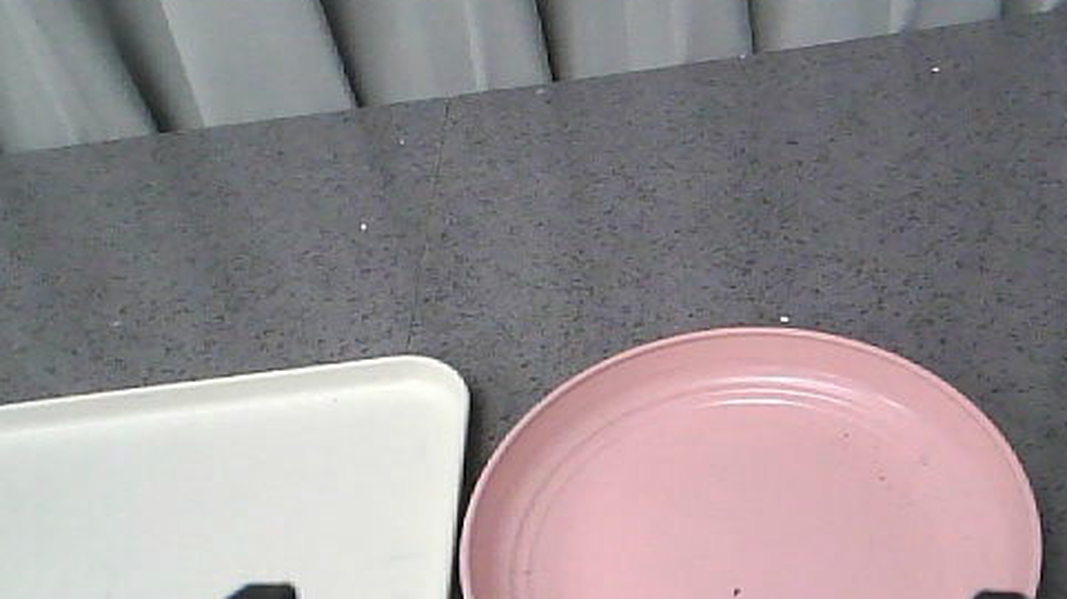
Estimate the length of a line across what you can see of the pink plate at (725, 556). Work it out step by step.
Physical size ≈ 19.6 cm
Opposite edges: (462, 556), (1039, 556)
Size in pixels = 1039 - 462 = 577 px
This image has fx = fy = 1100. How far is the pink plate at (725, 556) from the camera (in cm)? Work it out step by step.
Distance = focal length × physical size / size in pixels = 1100 × 19.6 / 577 = 37.4 cm
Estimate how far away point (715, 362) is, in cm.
46.0
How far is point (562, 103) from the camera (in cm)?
69.1
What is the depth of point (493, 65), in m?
0.706
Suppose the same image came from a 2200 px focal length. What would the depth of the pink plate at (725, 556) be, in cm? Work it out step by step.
Distance = focal length × physical size / size in pixels = 2200 × 19.6 / 577 = 74.7 cm
